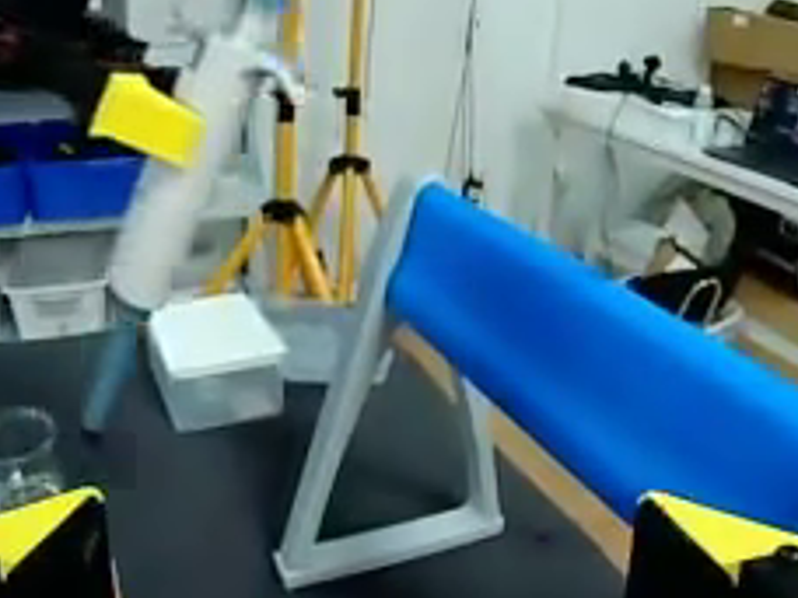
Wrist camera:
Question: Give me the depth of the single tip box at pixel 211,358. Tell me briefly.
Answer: Looks like 23.8 inches.

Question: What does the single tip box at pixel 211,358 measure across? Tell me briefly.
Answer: Somewhere near 4.6 inches.

